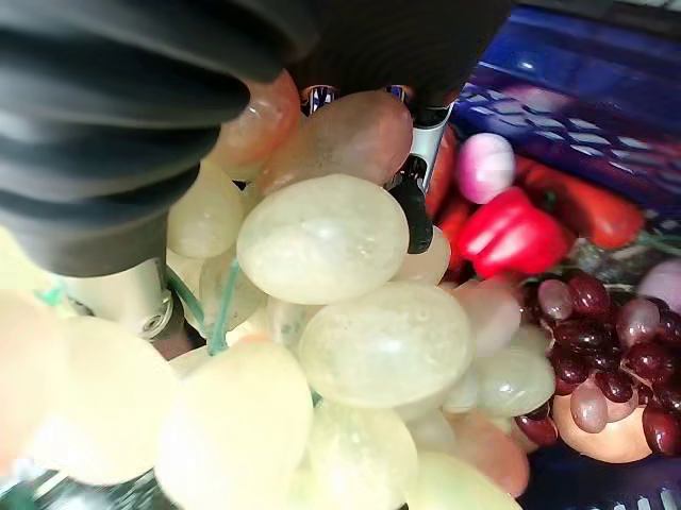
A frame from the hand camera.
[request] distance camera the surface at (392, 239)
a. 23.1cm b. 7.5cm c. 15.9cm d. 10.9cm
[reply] b
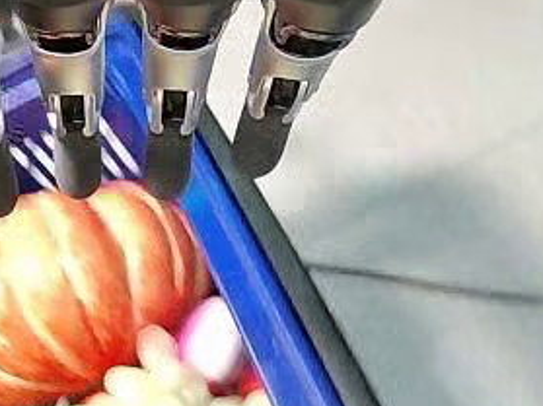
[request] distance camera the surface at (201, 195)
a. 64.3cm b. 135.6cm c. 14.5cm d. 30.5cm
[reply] d
